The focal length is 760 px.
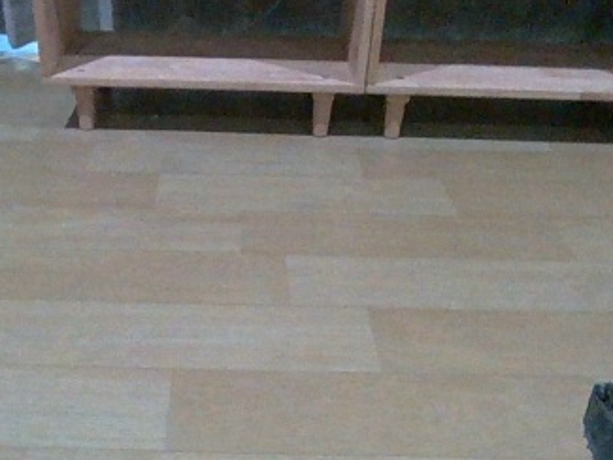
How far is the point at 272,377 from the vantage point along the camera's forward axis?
2.786 feet

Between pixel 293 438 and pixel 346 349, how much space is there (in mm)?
159

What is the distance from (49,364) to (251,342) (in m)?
0.238

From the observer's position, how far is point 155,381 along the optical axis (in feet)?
2.716

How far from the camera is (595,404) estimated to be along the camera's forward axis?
0.106 metres

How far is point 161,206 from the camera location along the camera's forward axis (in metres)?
1.169

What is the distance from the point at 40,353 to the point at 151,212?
0.353m

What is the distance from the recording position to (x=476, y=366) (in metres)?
0.900

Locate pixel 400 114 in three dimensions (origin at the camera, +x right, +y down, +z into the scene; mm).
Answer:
(177, -223, 1488)

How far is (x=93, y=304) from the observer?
0.937 metres

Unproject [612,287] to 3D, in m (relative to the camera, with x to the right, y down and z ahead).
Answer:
(0.412, 0.079, 1.074)

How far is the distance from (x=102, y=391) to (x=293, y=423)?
21.1 centimetres

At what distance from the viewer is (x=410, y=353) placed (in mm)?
910

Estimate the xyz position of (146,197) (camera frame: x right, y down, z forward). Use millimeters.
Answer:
(-258, -53, 1190)

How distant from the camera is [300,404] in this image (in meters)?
0.821

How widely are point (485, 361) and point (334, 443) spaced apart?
0.767 ft

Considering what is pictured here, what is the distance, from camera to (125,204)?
3.827 ft
